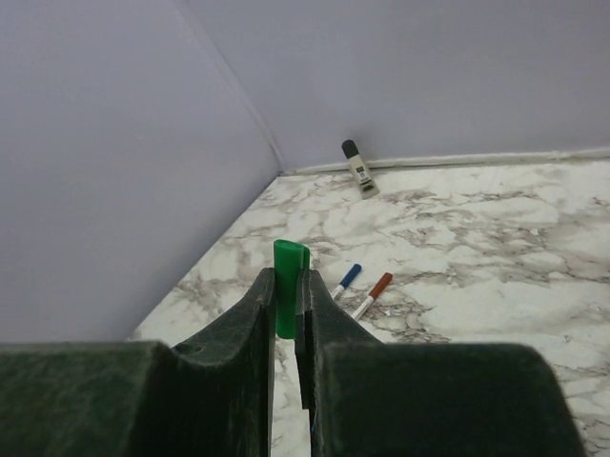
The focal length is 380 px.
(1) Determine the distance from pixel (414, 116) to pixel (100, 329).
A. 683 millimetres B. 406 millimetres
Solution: A. 683 millimetres
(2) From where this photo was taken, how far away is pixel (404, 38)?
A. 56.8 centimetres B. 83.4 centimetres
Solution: A. 56.8 centimetres
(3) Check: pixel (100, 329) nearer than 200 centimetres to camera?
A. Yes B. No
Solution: A. Yes
